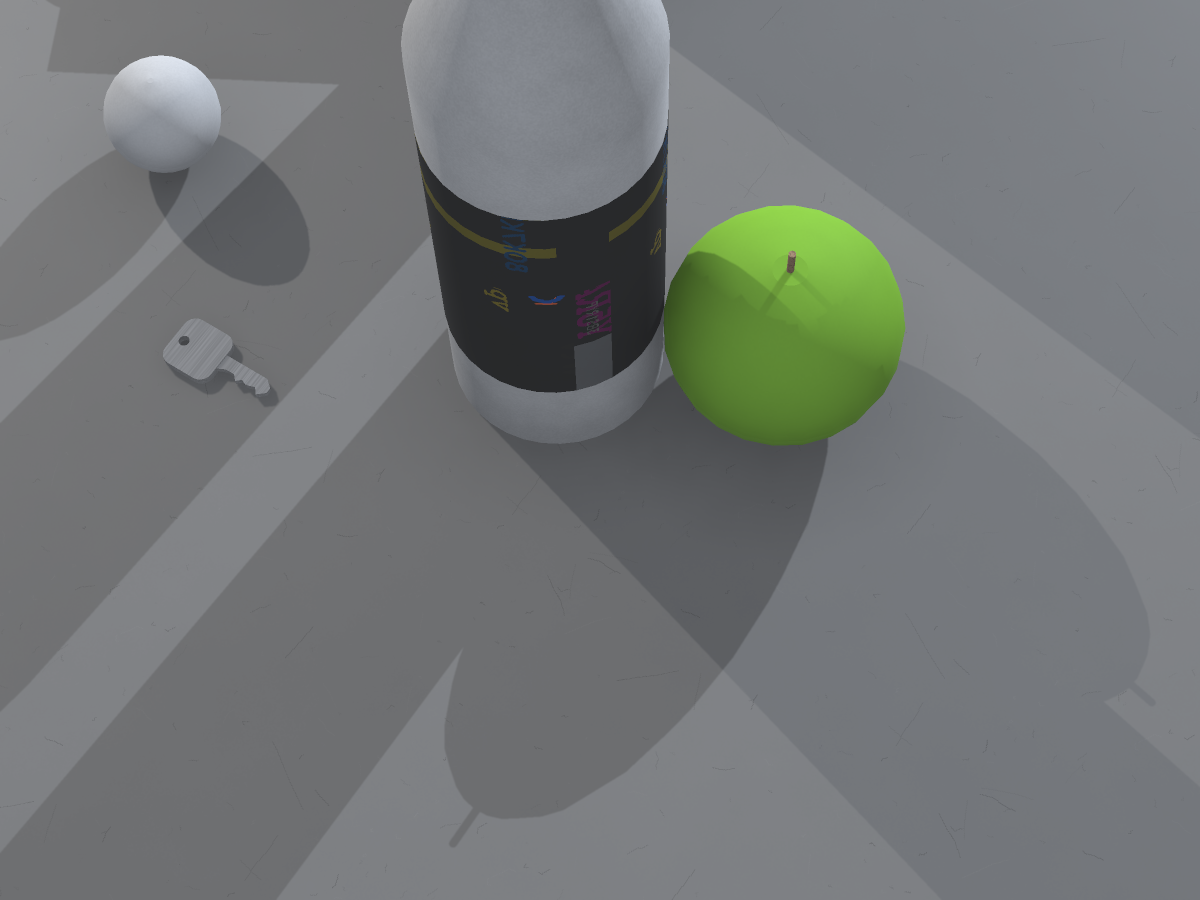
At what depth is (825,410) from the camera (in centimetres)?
71.0

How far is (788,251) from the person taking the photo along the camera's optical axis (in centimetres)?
70.5

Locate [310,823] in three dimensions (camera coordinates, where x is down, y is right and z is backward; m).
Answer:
(0.122, -0.094, -0.702)

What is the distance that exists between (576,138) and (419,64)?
0.05 metres

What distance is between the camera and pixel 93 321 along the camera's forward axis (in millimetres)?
784

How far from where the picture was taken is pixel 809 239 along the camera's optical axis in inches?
27.88

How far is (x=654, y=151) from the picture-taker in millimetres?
628

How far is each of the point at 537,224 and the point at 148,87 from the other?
0.717ft

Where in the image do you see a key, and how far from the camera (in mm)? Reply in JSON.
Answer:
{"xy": [209, 357], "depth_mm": 773}

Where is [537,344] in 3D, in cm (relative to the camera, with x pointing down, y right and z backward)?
(-3.4, -2.0, -69.3)

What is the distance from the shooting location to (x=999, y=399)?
0.76m

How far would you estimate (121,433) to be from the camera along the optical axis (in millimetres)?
764

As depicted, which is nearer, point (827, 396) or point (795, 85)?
point (827, 396)

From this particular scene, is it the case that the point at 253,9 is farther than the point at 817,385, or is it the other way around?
the point at 253,9

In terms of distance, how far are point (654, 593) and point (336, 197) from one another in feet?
0.65

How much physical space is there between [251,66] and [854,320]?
275mm

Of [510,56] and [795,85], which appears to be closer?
[510,56]

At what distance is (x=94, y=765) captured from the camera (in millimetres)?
712
